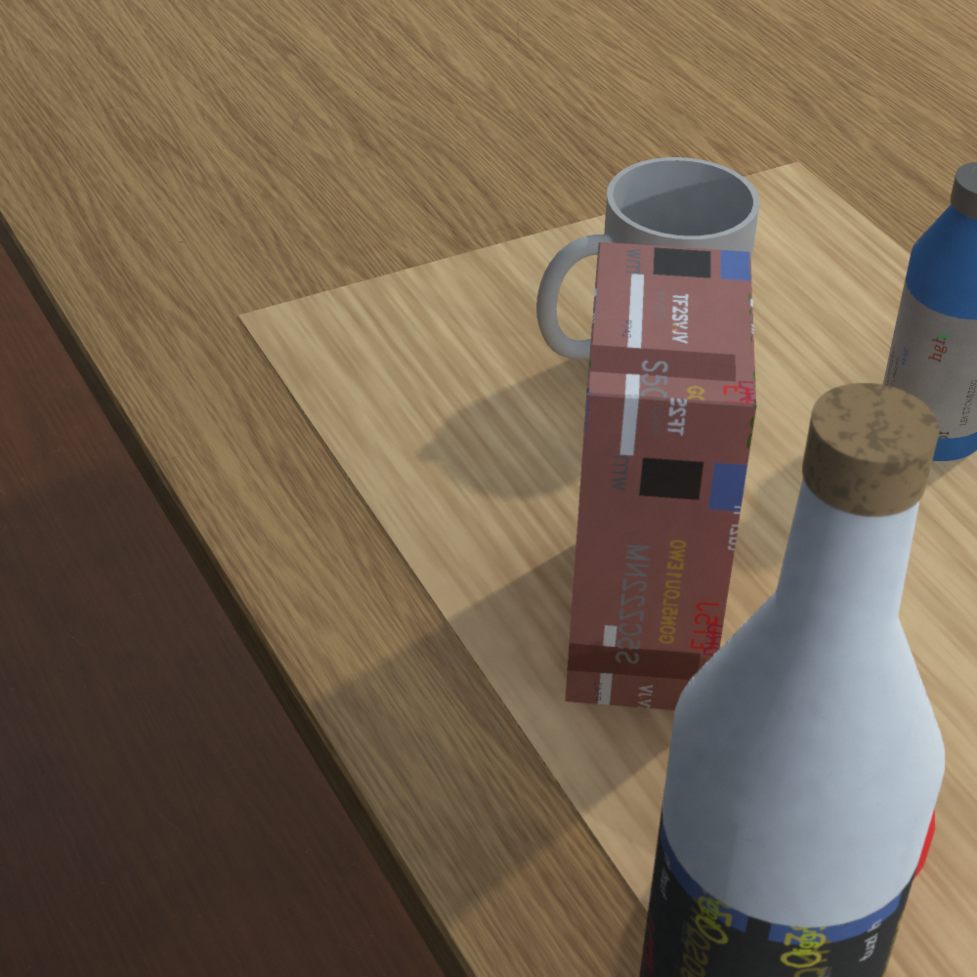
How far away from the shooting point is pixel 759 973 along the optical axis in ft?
1.663

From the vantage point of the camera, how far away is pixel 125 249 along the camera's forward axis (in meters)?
1.001

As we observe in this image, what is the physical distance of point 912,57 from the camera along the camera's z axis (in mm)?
1191

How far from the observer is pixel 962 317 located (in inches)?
32.06

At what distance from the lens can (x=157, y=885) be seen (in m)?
1.635

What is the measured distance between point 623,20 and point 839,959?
856mm

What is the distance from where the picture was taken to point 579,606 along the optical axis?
27.93 inches

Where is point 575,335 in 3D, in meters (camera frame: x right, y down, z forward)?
(0.047, -0.082, 0.945)

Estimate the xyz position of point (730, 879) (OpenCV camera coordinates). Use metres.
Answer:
(0.067, 0.108, 0.487)

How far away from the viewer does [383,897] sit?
5.346ft

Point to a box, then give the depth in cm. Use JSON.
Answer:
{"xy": [659, 469], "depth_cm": 65.8}

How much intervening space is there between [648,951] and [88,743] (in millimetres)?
1293

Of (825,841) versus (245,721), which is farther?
(245,721)

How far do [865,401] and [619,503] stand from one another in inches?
9.93

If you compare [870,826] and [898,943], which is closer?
[870,826]

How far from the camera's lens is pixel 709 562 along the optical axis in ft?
2.254

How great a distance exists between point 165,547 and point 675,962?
1506 millimetres

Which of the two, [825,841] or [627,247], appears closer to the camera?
[825,841]
